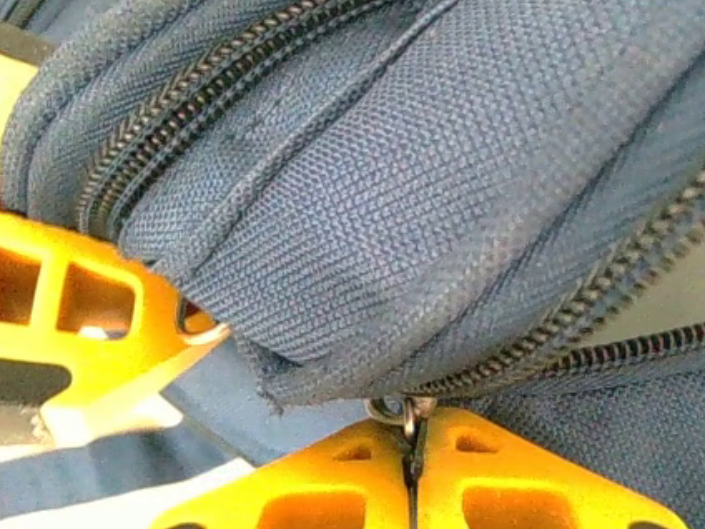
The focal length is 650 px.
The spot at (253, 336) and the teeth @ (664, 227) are 4.7 cm apart.
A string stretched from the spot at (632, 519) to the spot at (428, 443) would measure 2.6 cm.
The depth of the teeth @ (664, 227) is 6.3 cm.
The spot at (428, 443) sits 8.2 cm from the camera.
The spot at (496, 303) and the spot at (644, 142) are 2.2 cm apart.
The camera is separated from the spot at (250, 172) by 7.5 cm.
